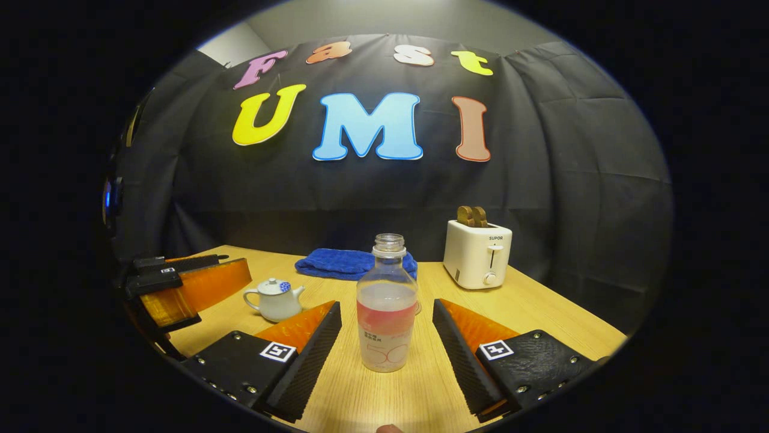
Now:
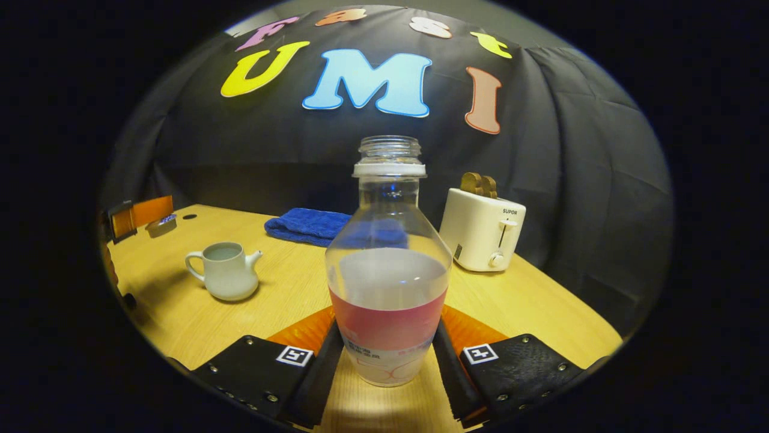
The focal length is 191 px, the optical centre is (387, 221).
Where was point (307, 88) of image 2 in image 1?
[314, 138]
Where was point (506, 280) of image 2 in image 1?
[502, 294]
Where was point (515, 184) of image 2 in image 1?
[510, 205]
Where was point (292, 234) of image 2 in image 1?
[319, 271]
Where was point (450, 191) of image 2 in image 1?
[449, 223]
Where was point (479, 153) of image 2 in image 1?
[473, 181]
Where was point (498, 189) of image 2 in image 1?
[491, 215]
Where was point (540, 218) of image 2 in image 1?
[537, 233]
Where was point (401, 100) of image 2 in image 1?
[397, 144]
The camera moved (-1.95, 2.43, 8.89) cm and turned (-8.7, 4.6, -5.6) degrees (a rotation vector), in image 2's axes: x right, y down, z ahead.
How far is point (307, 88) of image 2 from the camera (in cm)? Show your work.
Match in image 1: (314, 138)
Lens distortion: too large to triangulate
Depth by eye ≈ 38.0 cm
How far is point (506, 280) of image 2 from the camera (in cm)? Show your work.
Match in image 1: (502, 294)
Lens distortion: too large to triangulate
Depth by eye ≈ 30.5 cm
